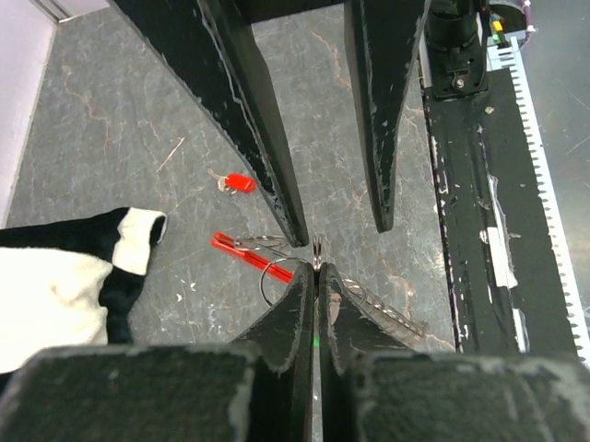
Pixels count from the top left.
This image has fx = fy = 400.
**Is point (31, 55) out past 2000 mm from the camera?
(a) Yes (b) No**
b

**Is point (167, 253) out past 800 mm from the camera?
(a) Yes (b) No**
b

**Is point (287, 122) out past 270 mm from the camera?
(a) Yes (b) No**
a

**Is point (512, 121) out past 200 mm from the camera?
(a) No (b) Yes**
b

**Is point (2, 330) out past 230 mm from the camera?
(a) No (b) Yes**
b

